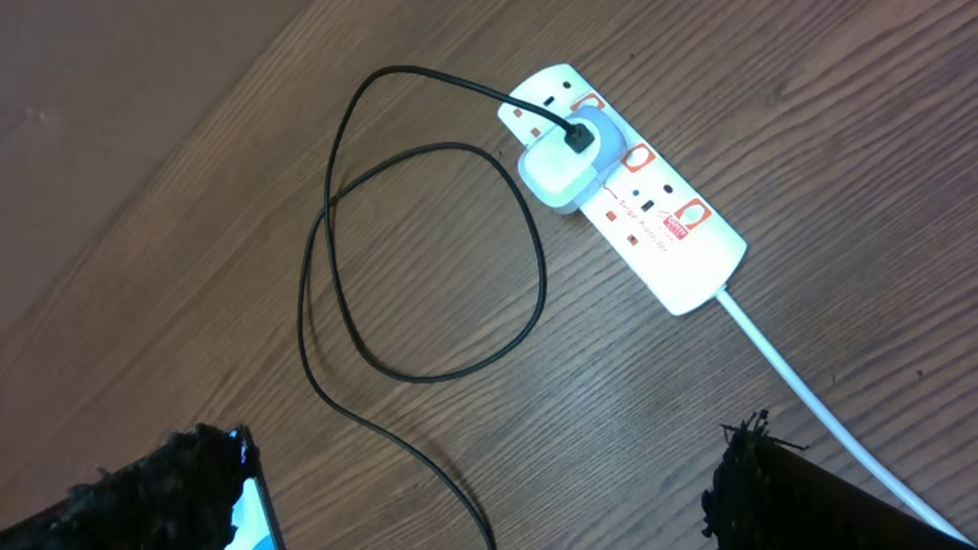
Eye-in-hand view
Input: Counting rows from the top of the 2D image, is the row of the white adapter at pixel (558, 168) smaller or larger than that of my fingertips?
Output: The row number is smaller for the white adapter at pixel (558, 168).
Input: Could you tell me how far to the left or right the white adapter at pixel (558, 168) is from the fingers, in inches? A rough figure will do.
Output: Just about 2 in to the right.
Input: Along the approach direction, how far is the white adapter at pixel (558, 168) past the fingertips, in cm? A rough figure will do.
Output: 26 cm more.
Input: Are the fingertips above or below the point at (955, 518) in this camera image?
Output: In the camera image, the fingertips are above the point at (955, 518).
